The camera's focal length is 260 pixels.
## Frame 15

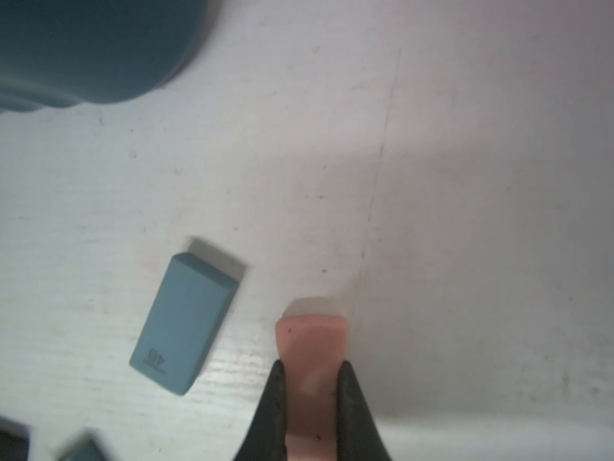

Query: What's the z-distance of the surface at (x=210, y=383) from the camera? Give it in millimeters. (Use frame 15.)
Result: 106mm
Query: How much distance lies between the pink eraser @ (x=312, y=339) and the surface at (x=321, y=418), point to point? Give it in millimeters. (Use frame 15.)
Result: 23mm
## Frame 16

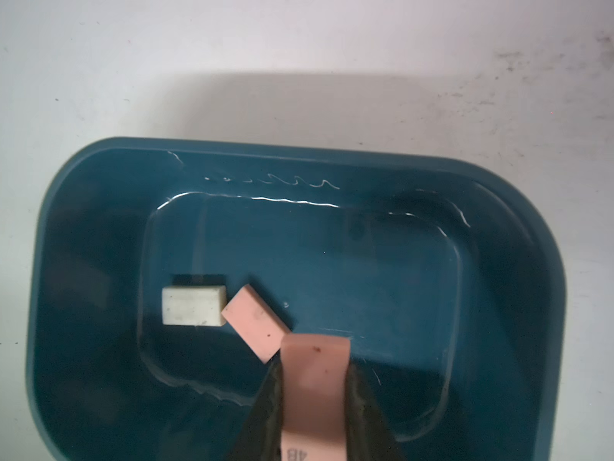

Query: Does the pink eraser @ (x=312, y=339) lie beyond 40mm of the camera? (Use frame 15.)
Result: Yes
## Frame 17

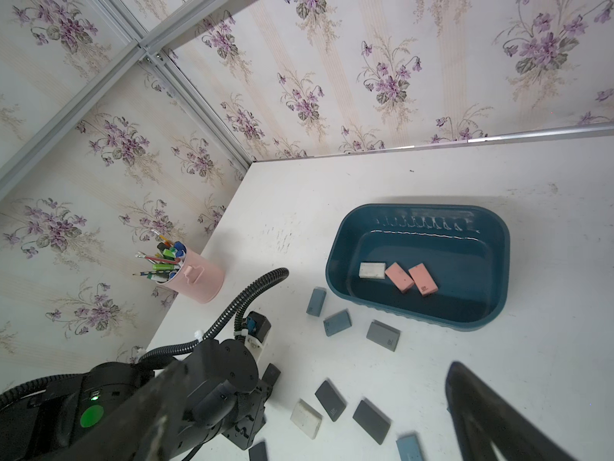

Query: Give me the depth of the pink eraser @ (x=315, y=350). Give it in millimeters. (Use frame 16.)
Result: 84mm
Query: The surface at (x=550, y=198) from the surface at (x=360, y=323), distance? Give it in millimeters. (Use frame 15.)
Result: 75mm
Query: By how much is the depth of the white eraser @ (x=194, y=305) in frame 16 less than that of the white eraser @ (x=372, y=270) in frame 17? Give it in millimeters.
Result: 268mm
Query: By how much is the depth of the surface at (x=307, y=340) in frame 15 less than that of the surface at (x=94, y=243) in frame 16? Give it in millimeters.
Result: 70mm
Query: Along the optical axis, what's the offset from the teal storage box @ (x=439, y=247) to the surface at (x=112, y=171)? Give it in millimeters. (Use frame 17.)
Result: 205mm
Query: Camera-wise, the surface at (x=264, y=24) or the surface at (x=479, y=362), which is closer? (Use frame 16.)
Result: The surface at (x=479, y=362)
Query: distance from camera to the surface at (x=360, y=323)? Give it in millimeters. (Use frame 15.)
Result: 97mm
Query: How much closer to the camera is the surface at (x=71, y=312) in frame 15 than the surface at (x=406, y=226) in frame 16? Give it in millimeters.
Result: 50mm
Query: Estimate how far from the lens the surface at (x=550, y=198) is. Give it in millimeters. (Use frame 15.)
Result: 84mm
